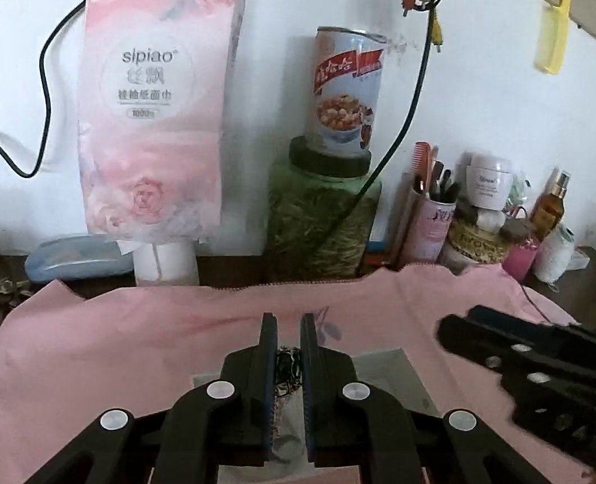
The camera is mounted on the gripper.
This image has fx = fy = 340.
Judging by eye, the surface at column 266, row 145 is 0.376 m from the camera.
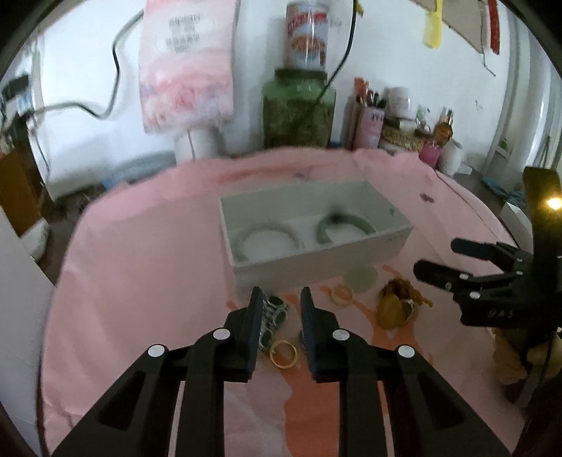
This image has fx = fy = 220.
Judging by eye, the surface at column 235, row 295 is 0.179 m from the camera.
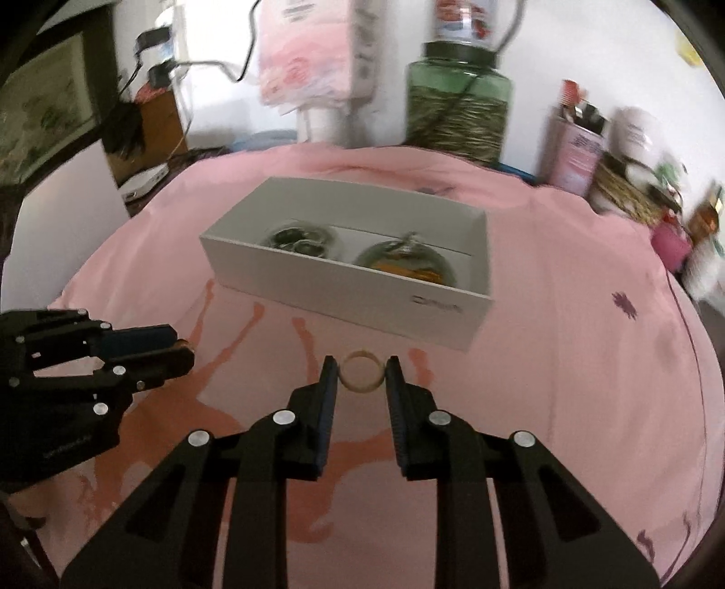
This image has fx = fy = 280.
Judging by eye, the surface at column 526, row 132 is 0.271 m from the camera.
